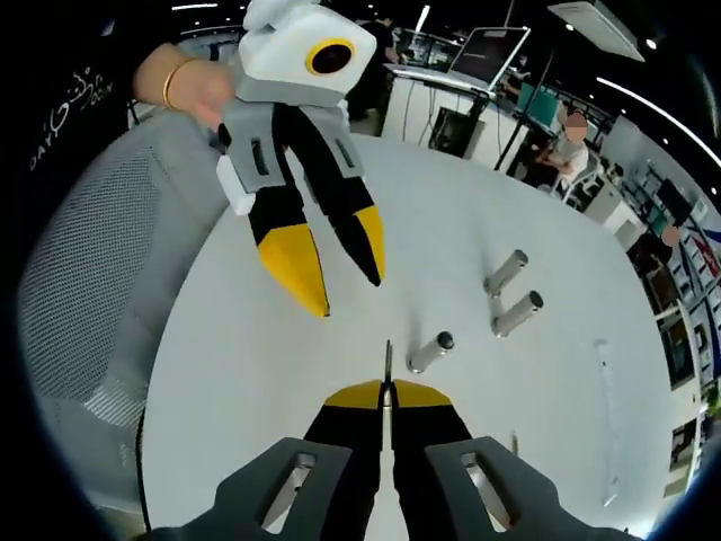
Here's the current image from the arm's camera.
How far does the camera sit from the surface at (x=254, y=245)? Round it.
Somewhere near 24cm.
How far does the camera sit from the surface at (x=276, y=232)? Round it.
Somewhere near 10cm.
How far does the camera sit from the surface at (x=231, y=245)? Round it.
Somewhere near 24cm.
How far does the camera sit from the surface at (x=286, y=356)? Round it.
Somewhere near 18cm.
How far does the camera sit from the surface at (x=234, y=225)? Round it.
Somewhere near 25cm.
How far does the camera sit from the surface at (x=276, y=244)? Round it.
Somewhere near 10cm.
